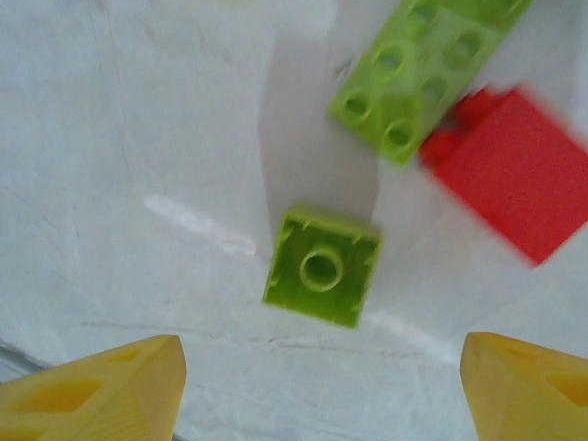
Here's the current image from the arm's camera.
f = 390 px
If the picture were mirrored horizontally, on which side of the green strip would the lime square brick at 323,265 show up, left or right? Right.
Were this image turned on its side counterclockwise, would the green strip be shown above or below the lime square brick at 323,265? Above.
Scanning this photo from bottom to top, which do you reach first, the blurred red brick at 519,174 or the green strip? The blurred red brick.
